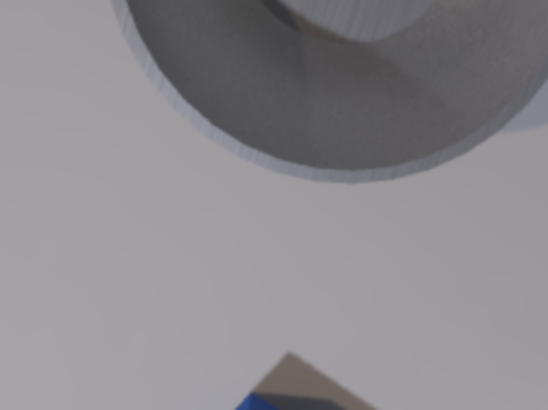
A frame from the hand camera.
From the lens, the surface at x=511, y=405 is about 0.275 m away.
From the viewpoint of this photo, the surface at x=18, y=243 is 0.264 m away.
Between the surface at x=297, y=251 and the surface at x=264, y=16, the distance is 0.061 m.
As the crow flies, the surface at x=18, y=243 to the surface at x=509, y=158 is 0.126 m.
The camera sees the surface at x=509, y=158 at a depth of 0.248 m.
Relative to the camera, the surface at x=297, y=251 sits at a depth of 0.261 m.
